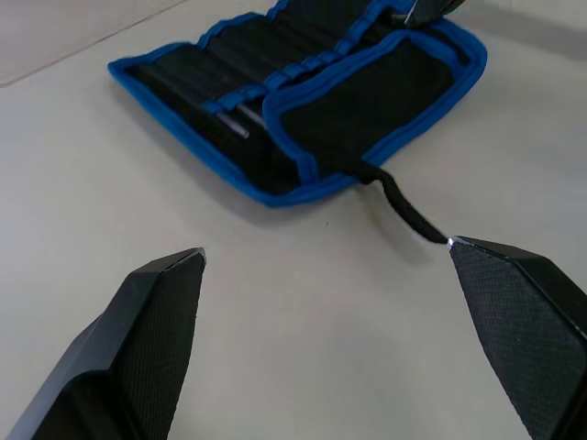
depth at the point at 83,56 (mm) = 243
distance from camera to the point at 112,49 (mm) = 248
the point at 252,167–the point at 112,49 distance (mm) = 149
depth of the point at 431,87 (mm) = 241
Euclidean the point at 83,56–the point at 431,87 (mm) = 237
